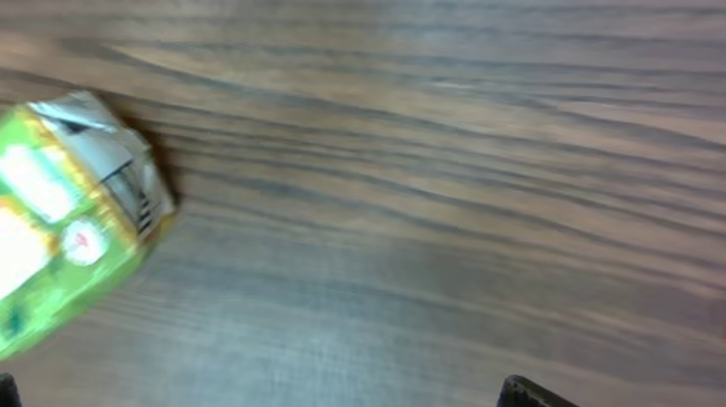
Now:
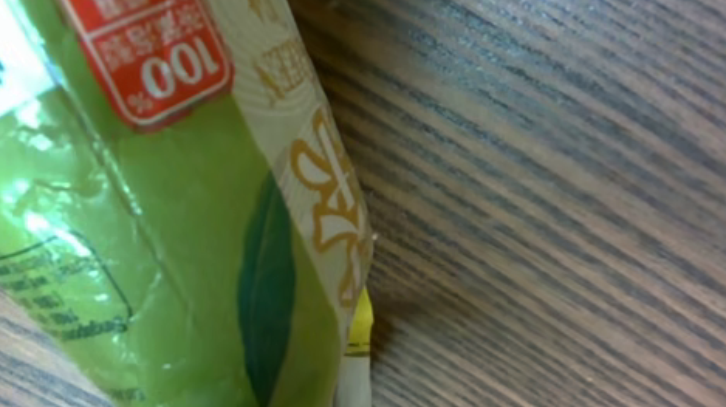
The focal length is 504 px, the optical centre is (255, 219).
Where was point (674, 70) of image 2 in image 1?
[362, 269]
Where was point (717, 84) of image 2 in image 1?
[382, 269]
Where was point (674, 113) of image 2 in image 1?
[373, 285]
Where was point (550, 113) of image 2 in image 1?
[322, 301]
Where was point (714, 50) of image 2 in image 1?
[372, 257]
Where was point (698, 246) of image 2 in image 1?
[419, 333]
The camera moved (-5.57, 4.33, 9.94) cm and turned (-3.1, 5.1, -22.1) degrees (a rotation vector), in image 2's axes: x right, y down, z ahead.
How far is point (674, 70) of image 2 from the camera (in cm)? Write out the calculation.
Same point in image 1: (362, 269)
Lens distortion: small
Without the rotation = (362, 269) rotated by (3.1, -5.1, 22.1) degrees = (296, 269)
Disparity in x = 296 - 674 = -378 px
Pixels from centre = 296 - 255 = 41 px
Depth = (focal length * move right - pixels from centre * move ahead) / disparity = (504 * (-5.57) - 41 * 9.94) / (-378) = (-2807.28 - 407.54) / (-378) = -3214.82 / (-378) = 8.5 cm
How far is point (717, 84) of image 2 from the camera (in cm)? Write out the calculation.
Same point in image 1: (382, 269)
Lens distortion: small
Without the rotation = (382, 269) rotated by (3.1, -5.1, 22.1) degrees = (313, 276)
Disparity in x = 313 - 717 = -404 px
Pixels from centre = 313 - 255 = 58 px
Depth = (focal length * move right - pixels from centre * move ahead) / disparity = (504 * (-5.57) - 58 * 9.94) / (-404) = (-2807.28 - 576.52) / (-404) = -3383.8 / (-404) = 8.4 cm
